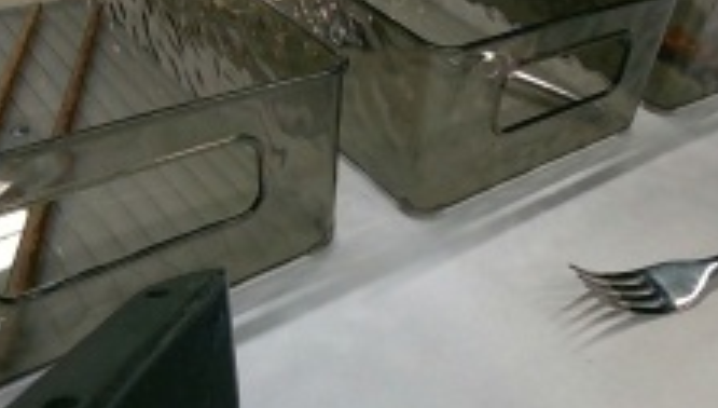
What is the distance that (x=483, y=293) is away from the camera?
0.260 meters

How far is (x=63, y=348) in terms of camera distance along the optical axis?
0.222 metres

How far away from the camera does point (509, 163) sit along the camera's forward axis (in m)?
0.305

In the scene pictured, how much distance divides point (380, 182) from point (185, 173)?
80 mm

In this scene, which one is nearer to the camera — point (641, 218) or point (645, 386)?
point (645, 386)

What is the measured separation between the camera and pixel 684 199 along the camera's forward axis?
0.315 metres

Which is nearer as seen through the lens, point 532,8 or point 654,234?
point 654,234

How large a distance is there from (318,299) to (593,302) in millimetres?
104

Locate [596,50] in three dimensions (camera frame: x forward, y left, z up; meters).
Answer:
(0.327, -0.113, 0.073)

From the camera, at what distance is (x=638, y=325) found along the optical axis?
0.818 ft

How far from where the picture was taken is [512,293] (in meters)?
0.260

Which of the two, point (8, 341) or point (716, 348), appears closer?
point (8, 341)

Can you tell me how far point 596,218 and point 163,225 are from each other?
179 millimetres

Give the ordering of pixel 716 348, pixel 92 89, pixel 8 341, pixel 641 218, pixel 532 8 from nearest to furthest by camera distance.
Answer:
pixel 8 341, pixel 716 348, pixel 641 218, pixel 92 89, pixel 532 8

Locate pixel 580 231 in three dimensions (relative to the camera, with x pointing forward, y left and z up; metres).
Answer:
(0.292, -0.095, -0.012)

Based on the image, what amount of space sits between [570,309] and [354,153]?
11.7 cm

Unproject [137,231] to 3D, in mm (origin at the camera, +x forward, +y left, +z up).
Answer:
(274, 81, -11)

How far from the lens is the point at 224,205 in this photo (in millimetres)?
288

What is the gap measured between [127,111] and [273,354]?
158 millimetres

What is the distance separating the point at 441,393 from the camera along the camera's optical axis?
0.222 meters

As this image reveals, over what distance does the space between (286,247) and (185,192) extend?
5.9 cm

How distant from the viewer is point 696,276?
26.9cm

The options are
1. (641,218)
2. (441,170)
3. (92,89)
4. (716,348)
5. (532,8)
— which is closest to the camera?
(716,348)
